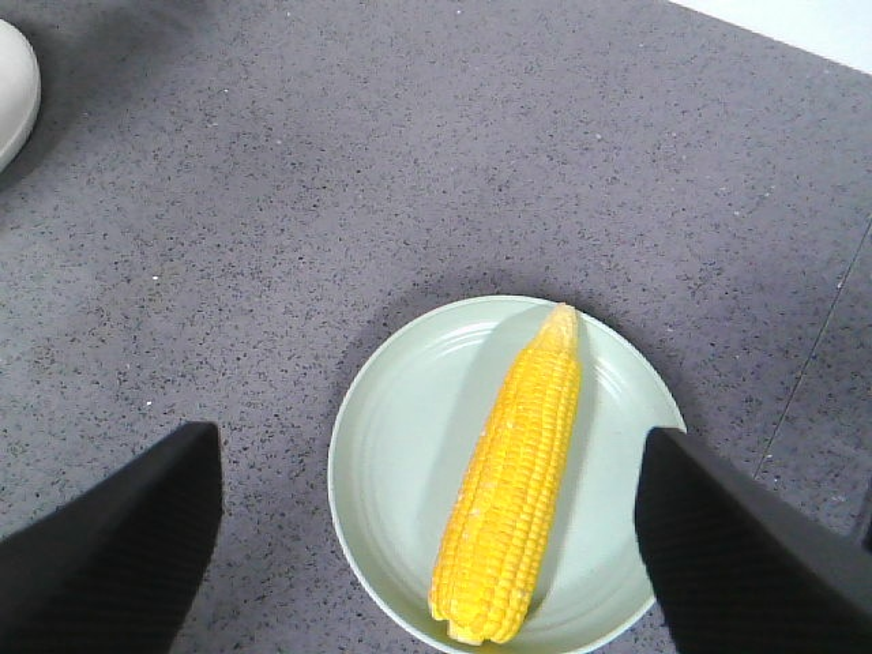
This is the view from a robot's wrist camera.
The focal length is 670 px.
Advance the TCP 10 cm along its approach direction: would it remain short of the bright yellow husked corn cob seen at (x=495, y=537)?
Yes

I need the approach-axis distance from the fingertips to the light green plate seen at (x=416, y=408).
The light green plate seen at (x=416, y=408) is 10 in ahead.

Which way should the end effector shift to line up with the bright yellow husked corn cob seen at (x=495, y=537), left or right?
The answer is right.

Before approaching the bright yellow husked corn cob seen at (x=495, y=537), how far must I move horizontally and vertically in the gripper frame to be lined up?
The in-plane displacement from the gripper axis to the bright yellow husked corn cob seen at (x=495, y=537) amounts to 1 in to the right and 6 in down.

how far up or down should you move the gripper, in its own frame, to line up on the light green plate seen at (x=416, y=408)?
In the gripper's own frame, the vertical correction needed to align with the light green plate seen at (x=416, y=408) is 5 in down.

